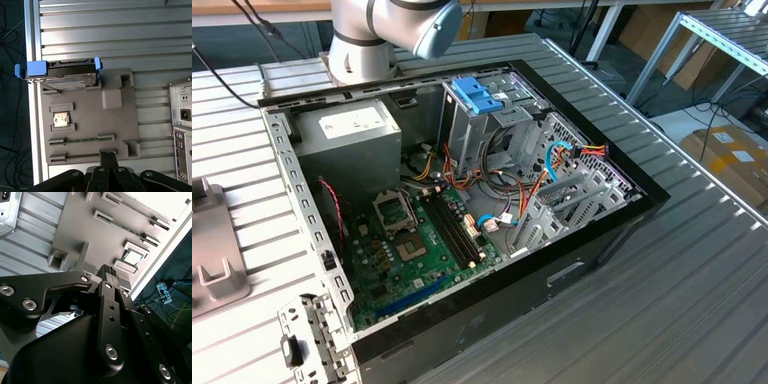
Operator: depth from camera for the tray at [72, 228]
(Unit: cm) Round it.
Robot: Approximately 33 centimeters.
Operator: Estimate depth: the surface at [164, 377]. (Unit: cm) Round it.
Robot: Its depth is about 6 centimeters.
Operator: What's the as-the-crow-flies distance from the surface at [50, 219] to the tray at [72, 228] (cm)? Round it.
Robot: Somewhere around 5 centimeters.
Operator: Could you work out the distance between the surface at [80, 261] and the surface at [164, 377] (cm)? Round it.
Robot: I'd say 23 centimeters.
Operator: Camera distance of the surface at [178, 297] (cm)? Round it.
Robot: It's about 139 centimeters away.
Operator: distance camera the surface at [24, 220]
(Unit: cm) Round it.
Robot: Estimated at 34 centimeters.
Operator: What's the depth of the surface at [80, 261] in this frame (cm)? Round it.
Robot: I'd estimate 27 centimeters.
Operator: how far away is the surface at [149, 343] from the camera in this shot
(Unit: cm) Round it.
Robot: Roughly 8 centimeters from the viewpoint.
